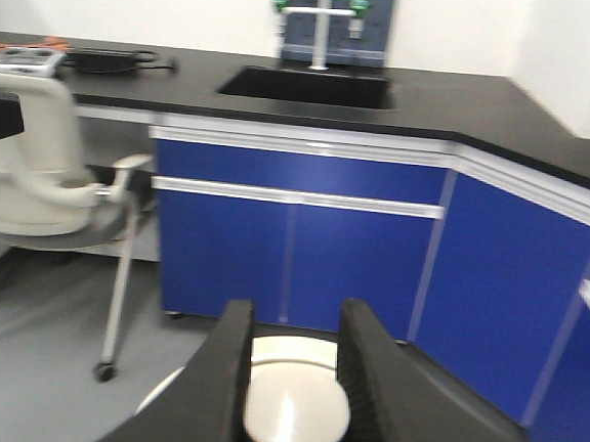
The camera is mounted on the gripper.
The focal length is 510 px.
(1) i need the depth for point (309, 257)
[A] 3.05 m
[B] 1.44 m
[C] 2.10 m
[D] 0.99 m
Solution: [B] 1.44 m
(2) Report the point-to-point distance between point (558, 167) and point (587, 330).
[A] 0.59 m
[B] 0.34 m
Solution: [B] 0.34 m
(3) Camera distance of point (124, 92)?
[A] 2.40 m
[B] 0.74 m
[C] 1.33 m
Solution: [C] 1.33 m
(4) Give me the difference in range between point (256, 26) and point (588, 430), the first being farther.
[A] 2.33 m
[B] 0.85 m
[C] 1.41 m
Solution: [B] 0.85 m
